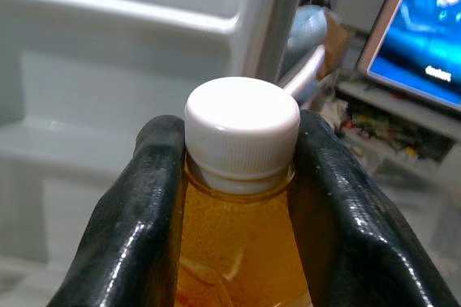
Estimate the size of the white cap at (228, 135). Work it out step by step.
True span ≈ 2.5 cm
Endpoints: (186, 135), (296, 135)
Span in the image = 296 - 186 = 110 px
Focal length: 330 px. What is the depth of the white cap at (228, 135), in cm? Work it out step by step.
Depth = focal length × true span / span in the image = 330 × 2.5 / 110 = 7.5 cm
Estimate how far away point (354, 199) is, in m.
0.060
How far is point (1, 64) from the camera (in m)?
0.397
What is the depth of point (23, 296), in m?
0.536
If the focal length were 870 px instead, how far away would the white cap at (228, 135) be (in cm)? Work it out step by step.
Depth = focal length × true span / span in the image = 870 × 2.5 / 110 = 19.8 cm
